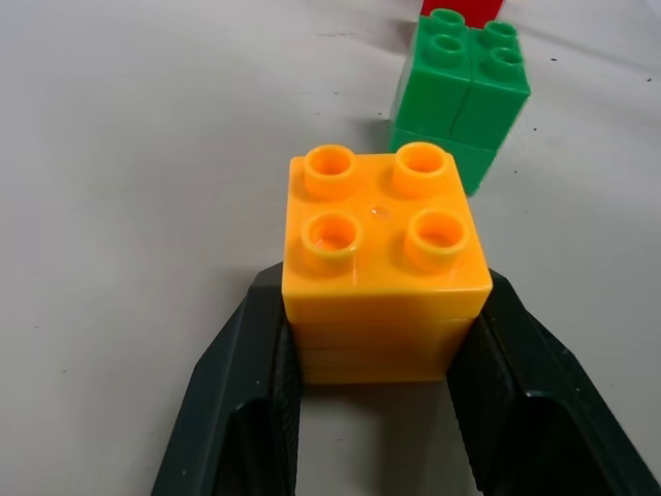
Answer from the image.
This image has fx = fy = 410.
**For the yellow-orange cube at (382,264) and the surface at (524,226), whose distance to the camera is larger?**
The surface at (524,226)

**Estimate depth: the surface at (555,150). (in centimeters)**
15.1 centimeters

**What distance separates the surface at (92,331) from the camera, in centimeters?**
9.5 centimeters

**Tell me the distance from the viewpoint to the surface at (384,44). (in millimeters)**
191 millimeters

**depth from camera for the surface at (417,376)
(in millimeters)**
90 millimeters

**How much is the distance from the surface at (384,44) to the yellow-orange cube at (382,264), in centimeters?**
15.9 centimeters

